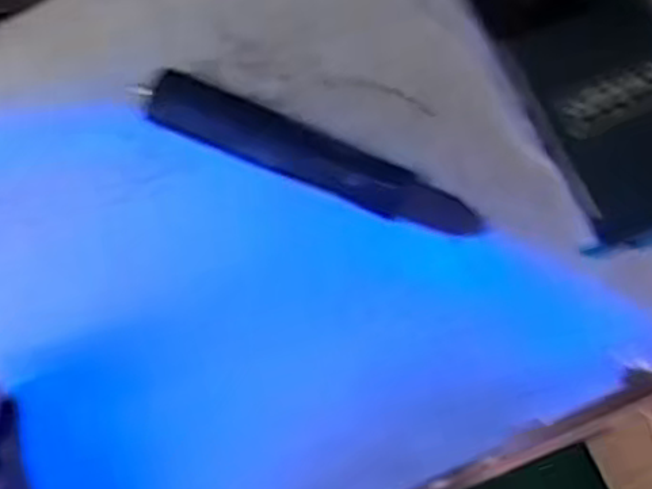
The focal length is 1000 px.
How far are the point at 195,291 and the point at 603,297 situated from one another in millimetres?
187

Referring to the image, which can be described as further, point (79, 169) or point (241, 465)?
point (79, 169)

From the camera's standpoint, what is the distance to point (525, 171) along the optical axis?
0.471m

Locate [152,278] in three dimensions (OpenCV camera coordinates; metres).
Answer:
(-0.080, 0.016, 0.466)

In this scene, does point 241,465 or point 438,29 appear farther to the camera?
point 438,29

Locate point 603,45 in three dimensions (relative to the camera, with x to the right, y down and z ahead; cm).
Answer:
(13.5, -9.7, 48.4)

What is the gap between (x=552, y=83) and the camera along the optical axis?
0.483 meters

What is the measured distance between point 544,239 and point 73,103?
23.4cm

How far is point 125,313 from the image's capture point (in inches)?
18.17

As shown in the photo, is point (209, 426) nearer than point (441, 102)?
Yes

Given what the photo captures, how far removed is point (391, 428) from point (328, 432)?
1.07 inches

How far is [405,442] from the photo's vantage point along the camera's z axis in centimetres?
43.8

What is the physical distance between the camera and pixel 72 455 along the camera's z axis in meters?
0.437

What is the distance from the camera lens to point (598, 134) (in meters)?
0.466

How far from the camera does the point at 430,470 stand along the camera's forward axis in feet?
1.421

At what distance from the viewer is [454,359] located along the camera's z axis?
0.450 metres

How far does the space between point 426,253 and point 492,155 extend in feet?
0.200

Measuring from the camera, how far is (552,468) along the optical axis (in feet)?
3.562

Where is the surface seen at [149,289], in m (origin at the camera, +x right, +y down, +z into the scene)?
(-0.080, 0.020, 0.464)

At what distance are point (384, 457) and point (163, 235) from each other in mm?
144

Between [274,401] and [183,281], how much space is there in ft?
0.231
